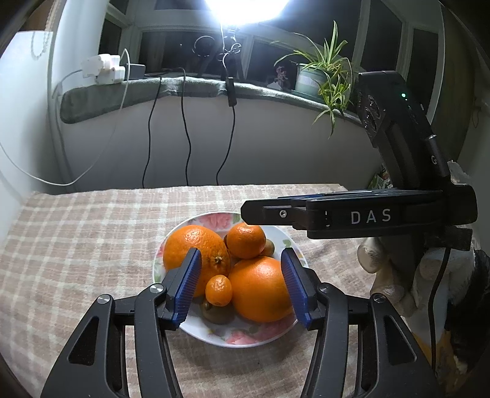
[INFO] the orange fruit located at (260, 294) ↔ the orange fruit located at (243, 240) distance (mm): 51
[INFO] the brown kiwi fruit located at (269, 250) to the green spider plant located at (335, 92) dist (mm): 391
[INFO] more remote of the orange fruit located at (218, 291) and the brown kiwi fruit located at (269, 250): brown kiwi fruit
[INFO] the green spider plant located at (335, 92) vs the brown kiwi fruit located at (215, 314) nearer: brown kiwi fruit
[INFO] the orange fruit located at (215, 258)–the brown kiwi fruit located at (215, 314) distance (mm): 54
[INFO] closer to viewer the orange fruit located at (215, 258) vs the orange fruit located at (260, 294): orange fruit located at (260, 294)
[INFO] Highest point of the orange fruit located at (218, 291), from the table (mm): 57
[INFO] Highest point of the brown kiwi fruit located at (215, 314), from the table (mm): 37
